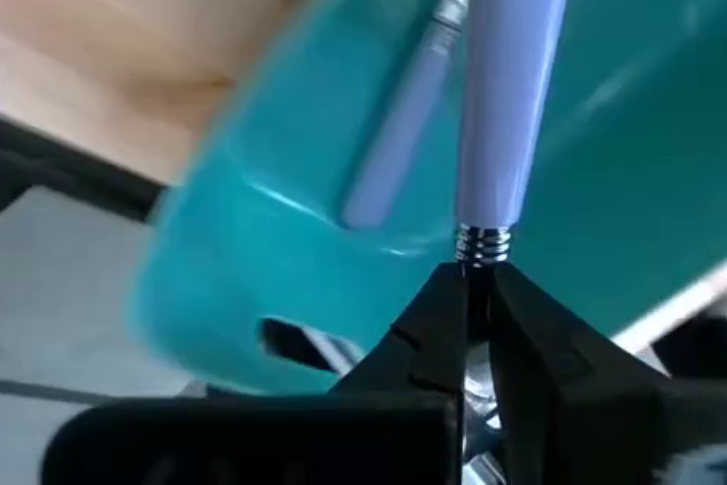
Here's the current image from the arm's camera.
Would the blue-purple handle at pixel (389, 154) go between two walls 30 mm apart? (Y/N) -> Y.
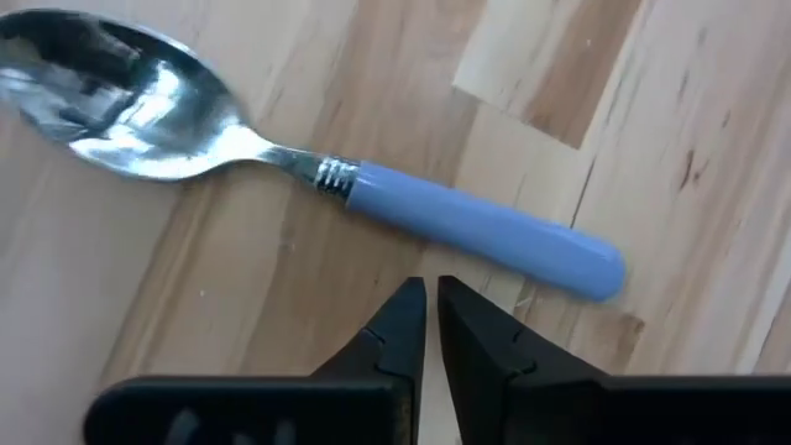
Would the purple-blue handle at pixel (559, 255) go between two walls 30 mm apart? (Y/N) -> Y.
